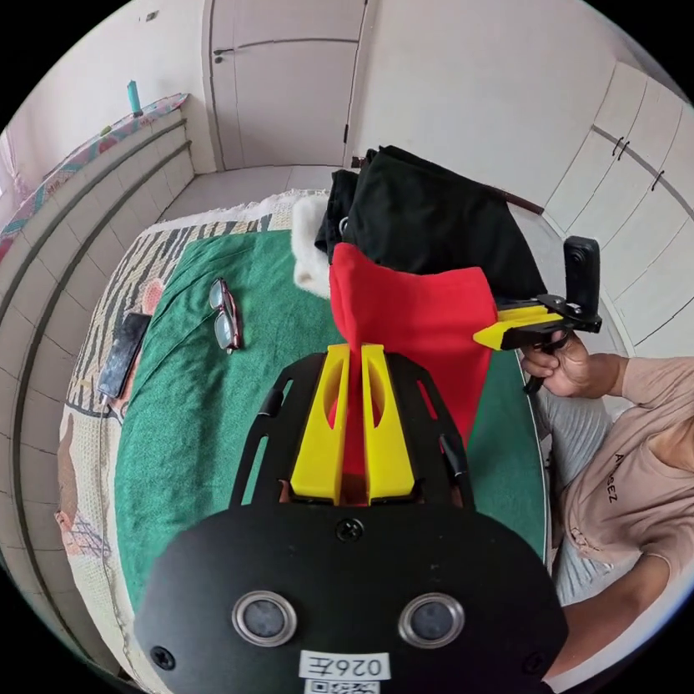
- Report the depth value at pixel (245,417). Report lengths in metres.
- Its depth is about 0.33 metres.
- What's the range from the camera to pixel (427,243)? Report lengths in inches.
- Estimated at 12 inches.
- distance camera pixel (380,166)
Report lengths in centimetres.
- Roughly 32 centimetres.
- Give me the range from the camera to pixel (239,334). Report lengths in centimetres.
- Its depth is about 39 centimetres.
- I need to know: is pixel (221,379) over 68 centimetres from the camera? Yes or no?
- No.
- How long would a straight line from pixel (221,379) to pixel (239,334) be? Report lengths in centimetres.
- The distance is about 9 centimetres.
